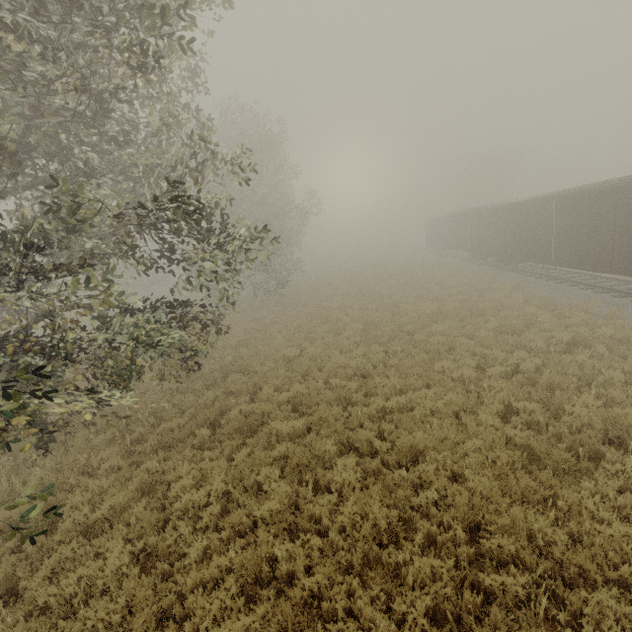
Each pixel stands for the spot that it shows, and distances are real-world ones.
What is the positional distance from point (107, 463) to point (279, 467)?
172 inches

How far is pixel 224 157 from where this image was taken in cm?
753

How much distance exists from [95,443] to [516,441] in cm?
1077

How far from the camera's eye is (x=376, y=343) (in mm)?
14039

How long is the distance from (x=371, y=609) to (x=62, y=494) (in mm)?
6825

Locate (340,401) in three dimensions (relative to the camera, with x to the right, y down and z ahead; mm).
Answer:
(720, 2541, 9398)

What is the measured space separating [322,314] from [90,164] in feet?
43.4

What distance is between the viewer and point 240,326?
19688mm

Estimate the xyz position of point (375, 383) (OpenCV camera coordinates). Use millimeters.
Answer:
(1928, 2182, 10195)

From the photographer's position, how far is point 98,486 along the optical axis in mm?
7422

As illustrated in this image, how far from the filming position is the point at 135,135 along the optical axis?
921 centimetres

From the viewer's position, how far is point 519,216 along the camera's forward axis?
19938 mm

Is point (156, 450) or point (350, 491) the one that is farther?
point (156, 450)

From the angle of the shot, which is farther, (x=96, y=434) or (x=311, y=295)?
(x=311, y=295)

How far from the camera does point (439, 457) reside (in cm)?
655

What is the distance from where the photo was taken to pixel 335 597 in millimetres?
4344

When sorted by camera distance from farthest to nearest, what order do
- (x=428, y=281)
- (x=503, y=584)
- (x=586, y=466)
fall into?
(x=428, y=281) → (x=586, y=466) → (x=503, y=584)

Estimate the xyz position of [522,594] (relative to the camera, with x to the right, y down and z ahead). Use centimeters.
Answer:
(277, 373, 423)

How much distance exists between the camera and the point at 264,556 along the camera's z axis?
5109 mm

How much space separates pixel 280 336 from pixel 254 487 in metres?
10.8

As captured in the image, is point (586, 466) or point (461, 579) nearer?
point (461, 579)

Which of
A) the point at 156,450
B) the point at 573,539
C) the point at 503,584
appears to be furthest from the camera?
the point at 156,450
